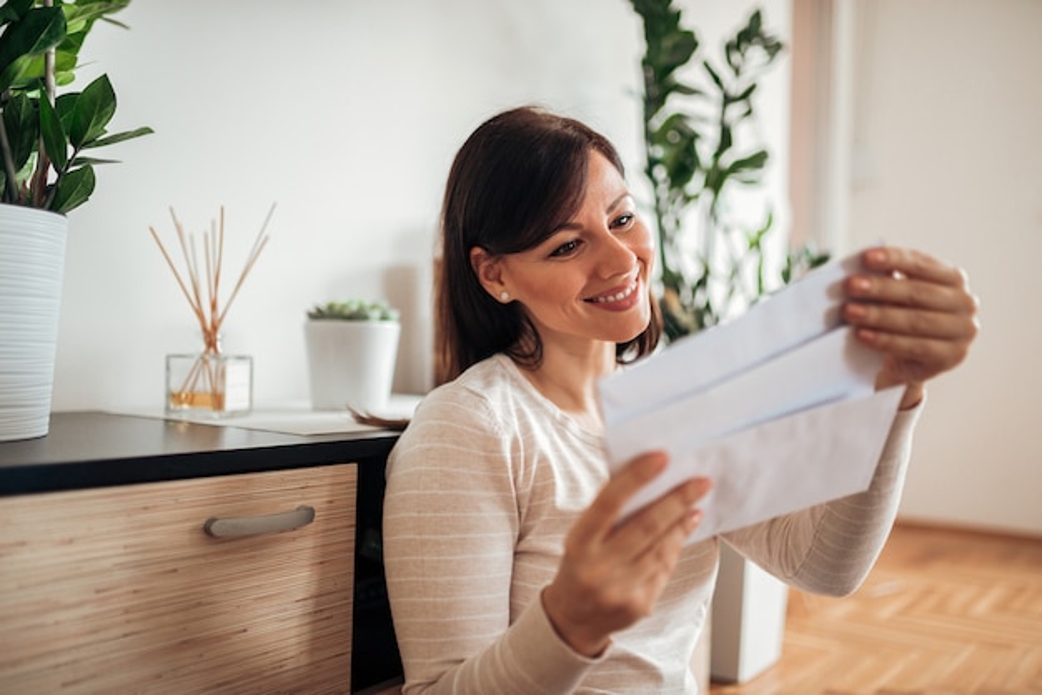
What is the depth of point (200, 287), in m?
1.479
